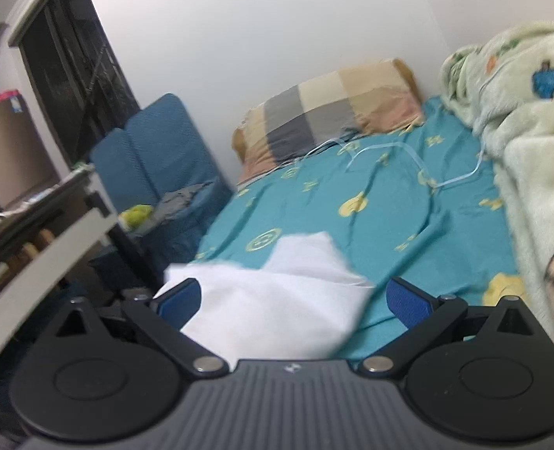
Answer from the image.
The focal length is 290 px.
Q: Tell me how far it is between the spot at (272, 173) and the spot at (125, 179). Answer in centimetres. No need to be exact.
A: 95 centimetres
Q: How far is the spot at (125, 179) from me, looking through this camera in centimetres? No need to be exact.
A: 144 centimetres
Q: depth check: the spot at (292, 89) vs the spot at (391, 80), which is farther
A: the spot at (292, 89)
Q: How far off is the spot at (421, 176) from whoever took this picture in centimetres? No need to be exact.
A: 53 centimetres
Q: Which is at a greater distance from the camera, the spot at (272, 173) or the spot at (251, 229)?
A: the spot at (272, 173)
Q: Where along the depth axis is the spot at (411, 119), counting from the camera in centimetres? No need to be exact.
A: 82 centimetres
Q: Length of the straight line joining the spot at (251, 229) and the spot at (292, 89) in centimetres? No need to be exact.
A: 71 centimetres
